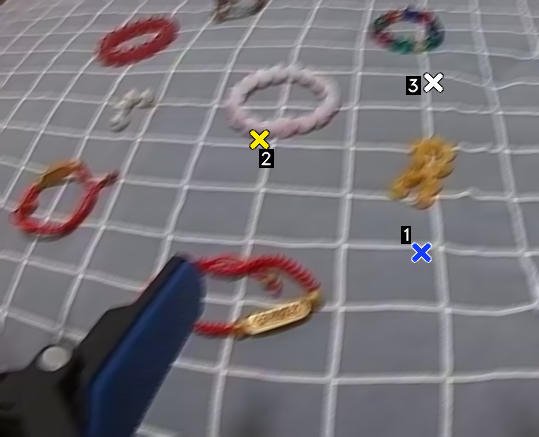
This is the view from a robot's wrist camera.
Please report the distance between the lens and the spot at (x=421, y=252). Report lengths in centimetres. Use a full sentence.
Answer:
Seen from the camera, the spot at (x=421, y=252) lies at a depth of 22cm.
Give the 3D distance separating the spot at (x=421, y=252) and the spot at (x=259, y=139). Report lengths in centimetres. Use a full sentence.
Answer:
The straight-line distance between the spot at (x=421, y=252) and the spot at (x=259, y=139) is 13cm.
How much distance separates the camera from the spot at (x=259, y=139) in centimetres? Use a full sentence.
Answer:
The camera sees the spot at (x=259, y=139) at a depth of 29cm.
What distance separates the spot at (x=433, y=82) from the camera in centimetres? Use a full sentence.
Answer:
From the lens, the spot at (x=433, y=82) is about 30cm away.
